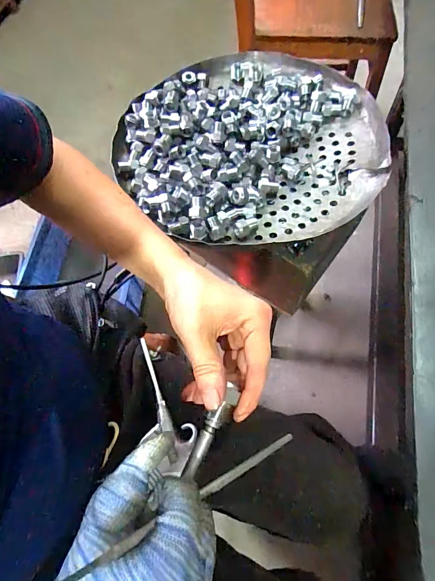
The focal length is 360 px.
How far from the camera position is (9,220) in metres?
1.122

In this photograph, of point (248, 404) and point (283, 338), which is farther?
point (283, 338)

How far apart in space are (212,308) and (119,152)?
1.200 feet

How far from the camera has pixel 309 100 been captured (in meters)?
0.546

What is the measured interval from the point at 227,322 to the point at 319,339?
28.72 inches

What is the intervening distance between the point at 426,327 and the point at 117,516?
1.007 feet

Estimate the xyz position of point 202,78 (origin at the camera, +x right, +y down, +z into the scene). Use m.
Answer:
(-0.025, -0.363, 0.597)

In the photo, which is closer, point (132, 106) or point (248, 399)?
point (248, 399)

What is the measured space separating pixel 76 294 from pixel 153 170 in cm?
20.4

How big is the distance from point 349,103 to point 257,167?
0.605 ft

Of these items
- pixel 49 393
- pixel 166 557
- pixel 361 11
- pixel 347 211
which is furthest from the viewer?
pixel 361 11

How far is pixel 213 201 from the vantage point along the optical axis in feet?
1.514

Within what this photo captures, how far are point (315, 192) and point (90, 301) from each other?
0.342 m

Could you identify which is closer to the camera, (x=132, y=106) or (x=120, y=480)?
(x=120, y=480)

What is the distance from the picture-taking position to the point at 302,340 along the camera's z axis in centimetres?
94.7

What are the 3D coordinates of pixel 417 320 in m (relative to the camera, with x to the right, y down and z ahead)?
(0.194, 0.029, 0.347)

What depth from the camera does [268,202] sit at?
491 millimetres

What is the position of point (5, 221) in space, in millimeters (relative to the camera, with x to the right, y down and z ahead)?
(-667, -222, 1121)

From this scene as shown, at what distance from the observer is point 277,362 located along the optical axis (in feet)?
3.075

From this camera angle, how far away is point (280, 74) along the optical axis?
22.40 inches

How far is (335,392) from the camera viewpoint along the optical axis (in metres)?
0.857

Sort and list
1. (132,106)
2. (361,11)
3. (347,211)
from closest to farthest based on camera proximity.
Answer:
(347,211), (132,106), (361,11)

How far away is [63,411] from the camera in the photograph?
0.339 metres
